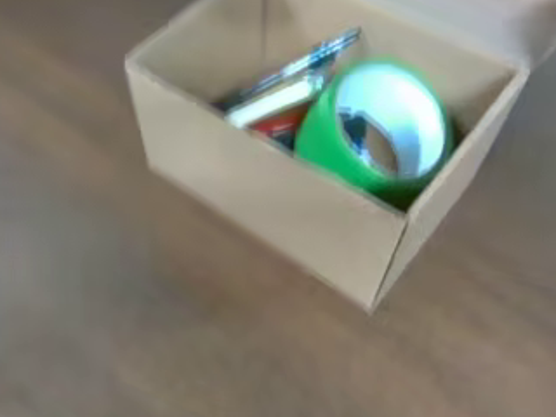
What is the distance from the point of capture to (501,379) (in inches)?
13.22

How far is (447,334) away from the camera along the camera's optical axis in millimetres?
351

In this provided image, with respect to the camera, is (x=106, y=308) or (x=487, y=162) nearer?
(x=106, y=308)

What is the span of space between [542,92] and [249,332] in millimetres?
312

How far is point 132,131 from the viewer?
435mm

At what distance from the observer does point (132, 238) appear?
378 mm

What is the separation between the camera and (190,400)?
12.46 inches

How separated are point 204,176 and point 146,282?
3.13 inches

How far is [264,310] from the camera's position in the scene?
35.3cm

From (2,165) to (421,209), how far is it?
0.306 metres

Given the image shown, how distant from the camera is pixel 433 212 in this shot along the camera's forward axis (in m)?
0.336

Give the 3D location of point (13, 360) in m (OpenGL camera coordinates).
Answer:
(-0.161, -0.092, -0.323)

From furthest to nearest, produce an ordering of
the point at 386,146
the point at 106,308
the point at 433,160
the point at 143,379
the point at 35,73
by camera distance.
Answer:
the point at 35,73 > the point at 386,146 > the point at 433,160 > the point at 106,308 > the point at 143,379

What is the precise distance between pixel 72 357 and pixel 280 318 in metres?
0.130

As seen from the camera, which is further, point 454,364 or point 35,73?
point 35,73

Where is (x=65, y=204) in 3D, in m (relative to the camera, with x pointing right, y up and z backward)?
(-0.153, 0.003, -0.391)

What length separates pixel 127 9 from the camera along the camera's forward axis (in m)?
0.520

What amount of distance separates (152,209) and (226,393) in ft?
0.467

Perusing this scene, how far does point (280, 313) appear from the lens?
35.2 cm

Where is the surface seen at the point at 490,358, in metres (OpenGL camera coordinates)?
(0.125, -0.090, -0.343)

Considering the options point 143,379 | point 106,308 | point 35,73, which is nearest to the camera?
point 143,379

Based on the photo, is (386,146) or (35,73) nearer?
(386,146)

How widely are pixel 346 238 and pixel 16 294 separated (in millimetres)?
214
